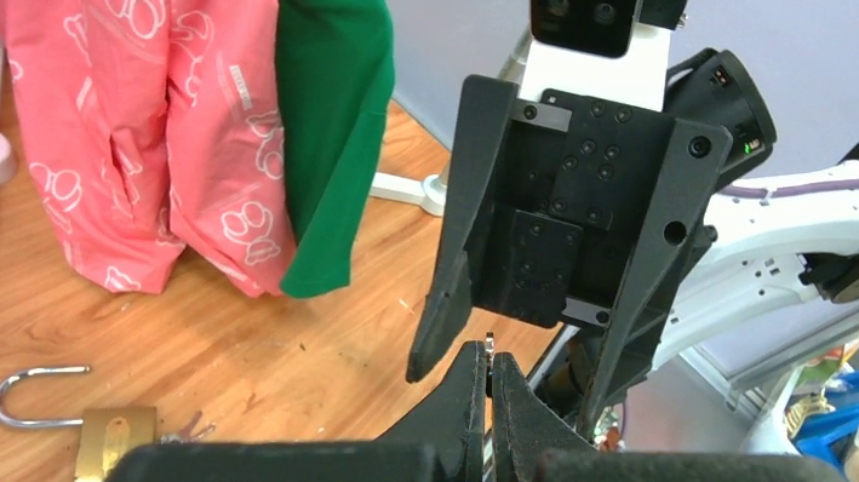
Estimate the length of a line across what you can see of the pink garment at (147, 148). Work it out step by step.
Actual size ≈ 19.9 cm
Endpoints: (24, 148), (281, 148)
Apparent size = 281 - 24 = 257 px
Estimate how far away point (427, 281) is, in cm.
68.8
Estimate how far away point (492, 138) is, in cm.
19.9
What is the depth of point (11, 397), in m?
0.413
